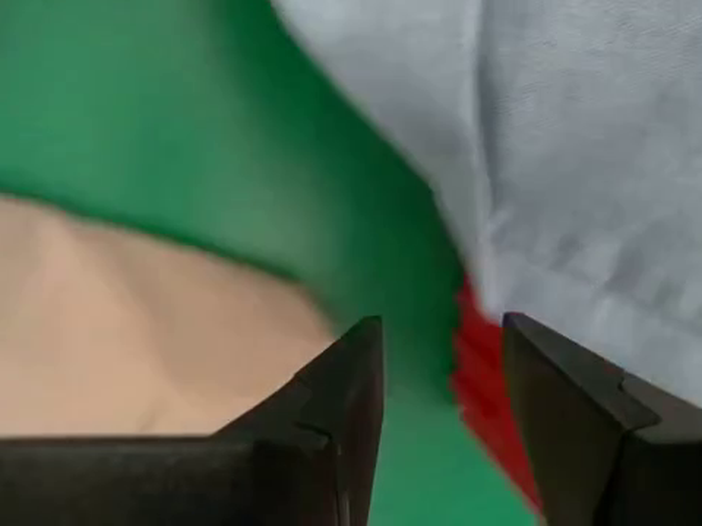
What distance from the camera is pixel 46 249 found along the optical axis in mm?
213

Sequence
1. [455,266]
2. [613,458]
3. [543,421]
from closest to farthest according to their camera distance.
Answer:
[613,458] < [543,421] < [455,266]

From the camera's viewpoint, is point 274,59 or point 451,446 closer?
point 274,59

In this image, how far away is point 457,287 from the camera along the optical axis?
0.319 m

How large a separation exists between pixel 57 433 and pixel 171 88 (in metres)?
0.172

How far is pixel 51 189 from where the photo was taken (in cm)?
22.7

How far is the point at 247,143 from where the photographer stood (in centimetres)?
24.9

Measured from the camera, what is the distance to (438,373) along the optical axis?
33.5 cm

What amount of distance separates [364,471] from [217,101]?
8.15 inches

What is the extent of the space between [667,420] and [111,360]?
0.235 m

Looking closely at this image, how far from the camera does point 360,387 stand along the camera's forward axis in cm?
7.2

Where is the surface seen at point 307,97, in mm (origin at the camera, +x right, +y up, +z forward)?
(-22, 87, 253)

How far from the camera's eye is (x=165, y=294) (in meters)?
0.234

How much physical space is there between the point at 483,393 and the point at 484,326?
0.145ft

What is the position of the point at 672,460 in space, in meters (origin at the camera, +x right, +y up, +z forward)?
(0.035, -0.021, 0.048)

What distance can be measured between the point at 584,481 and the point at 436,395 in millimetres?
284

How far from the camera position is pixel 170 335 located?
0.240 meters

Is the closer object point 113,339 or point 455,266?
point 113,339

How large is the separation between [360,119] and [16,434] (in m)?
0.227

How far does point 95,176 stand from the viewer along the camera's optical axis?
23.1 centimetres

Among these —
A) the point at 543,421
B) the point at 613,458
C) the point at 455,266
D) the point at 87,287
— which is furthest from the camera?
the point at 455,266

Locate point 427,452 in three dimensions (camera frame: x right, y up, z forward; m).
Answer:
(0.058, -0.143, 0.353)

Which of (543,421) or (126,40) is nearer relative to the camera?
(543,421)
